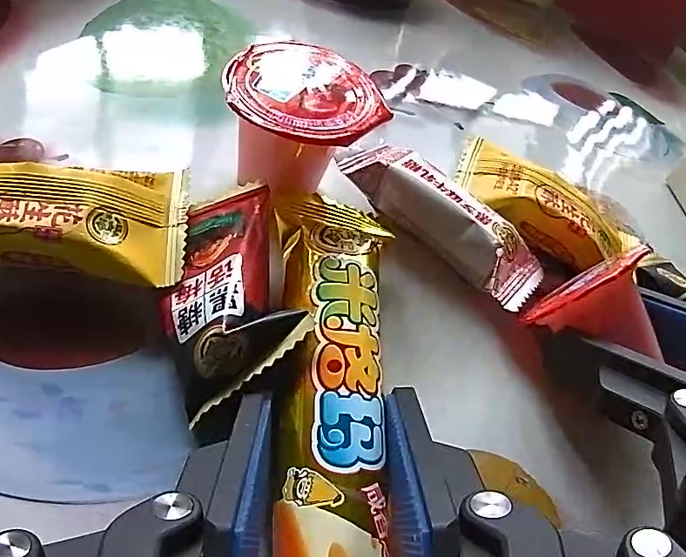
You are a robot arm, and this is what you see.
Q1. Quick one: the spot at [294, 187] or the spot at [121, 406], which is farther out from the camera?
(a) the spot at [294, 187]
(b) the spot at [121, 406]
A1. a

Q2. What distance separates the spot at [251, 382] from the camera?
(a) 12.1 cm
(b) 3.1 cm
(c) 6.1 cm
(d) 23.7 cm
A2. a

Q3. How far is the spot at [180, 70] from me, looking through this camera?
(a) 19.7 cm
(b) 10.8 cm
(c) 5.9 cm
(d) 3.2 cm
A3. a

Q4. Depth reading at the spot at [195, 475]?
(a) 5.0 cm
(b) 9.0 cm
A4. b

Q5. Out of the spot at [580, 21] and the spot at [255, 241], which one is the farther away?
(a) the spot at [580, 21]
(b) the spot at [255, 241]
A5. a

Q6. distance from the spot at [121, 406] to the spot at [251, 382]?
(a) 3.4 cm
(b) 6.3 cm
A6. a

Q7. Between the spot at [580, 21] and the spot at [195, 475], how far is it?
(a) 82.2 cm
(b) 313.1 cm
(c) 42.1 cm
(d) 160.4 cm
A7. c

